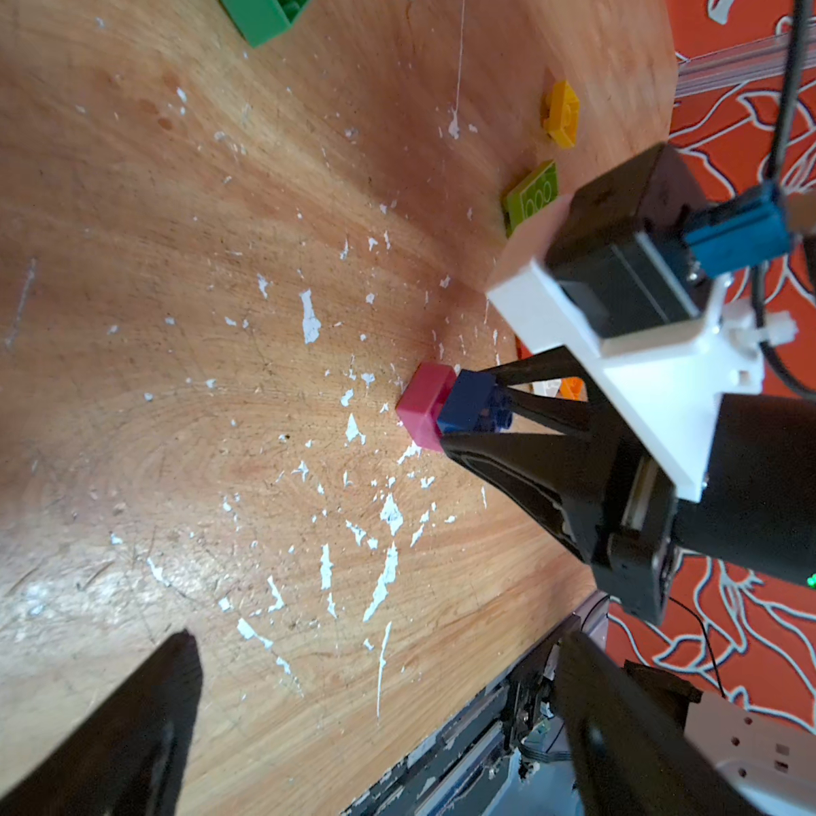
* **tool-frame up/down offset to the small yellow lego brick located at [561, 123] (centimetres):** 10.2 up
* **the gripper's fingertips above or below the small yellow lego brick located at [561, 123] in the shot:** below
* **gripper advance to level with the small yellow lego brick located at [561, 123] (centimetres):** 30.6
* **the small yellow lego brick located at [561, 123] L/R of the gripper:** right
